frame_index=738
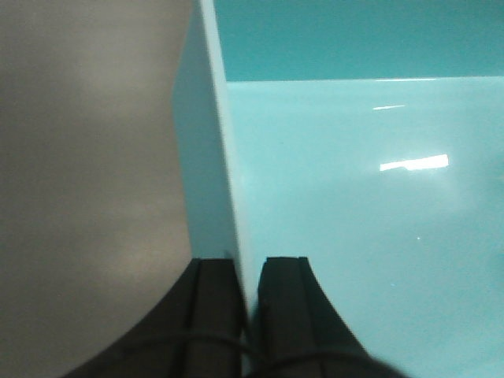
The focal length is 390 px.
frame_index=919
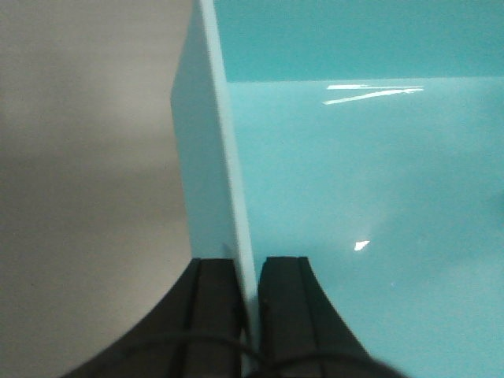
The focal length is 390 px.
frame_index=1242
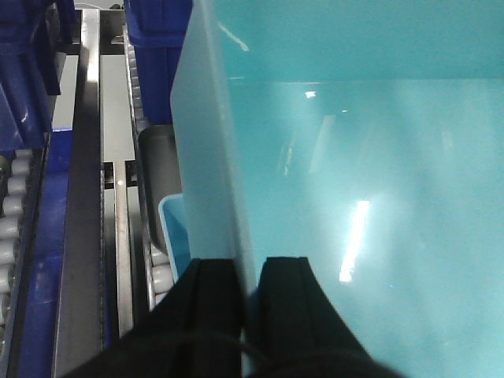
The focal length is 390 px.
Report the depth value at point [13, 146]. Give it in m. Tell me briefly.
About 0.549 m.

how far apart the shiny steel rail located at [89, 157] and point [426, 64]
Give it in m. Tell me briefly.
About 0.445 m apart.

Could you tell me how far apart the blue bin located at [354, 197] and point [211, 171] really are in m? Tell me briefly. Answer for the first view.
About 0.120 m apart.

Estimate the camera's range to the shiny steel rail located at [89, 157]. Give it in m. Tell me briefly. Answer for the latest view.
Approximately 0.545 m.

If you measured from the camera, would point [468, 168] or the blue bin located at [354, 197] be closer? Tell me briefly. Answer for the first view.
The blue bin located at [354, 197], by the look of it.

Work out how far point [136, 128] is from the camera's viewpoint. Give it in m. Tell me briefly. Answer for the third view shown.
Estimated at 0.628 m.

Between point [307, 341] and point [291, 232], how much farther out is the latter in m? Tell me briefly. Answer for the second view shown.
Point [291, 232] sits 0.131 m further back.

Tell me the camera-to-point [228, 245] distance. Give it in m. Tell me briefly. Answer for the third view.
Its depth is about 0.124 m.

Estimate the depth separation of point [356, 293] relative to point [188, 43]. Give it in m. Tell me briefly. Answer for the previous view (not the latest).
0.065 m behind.

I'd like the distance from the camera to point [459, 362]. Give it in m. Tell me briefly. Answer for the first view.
Close to 0.222 m.

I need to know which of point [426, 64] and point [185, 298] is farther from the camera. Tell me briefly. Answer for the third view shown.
Point [426, 64].

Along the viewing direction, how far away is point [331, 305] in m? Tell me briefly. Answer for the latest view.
About 0.089 m.

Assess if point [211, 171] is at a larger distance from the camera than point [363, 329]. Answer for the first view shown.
no

